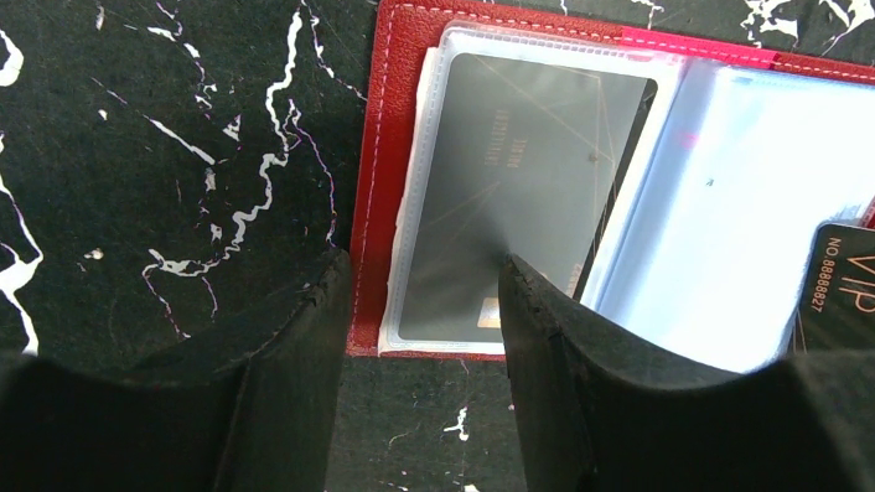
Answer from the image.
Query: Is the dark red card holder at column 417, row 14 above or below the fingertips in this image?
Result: Above
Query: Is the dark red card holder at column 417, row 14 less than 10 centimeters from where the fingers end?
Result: Yes
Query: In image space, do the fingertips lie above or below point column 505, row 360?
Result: Above
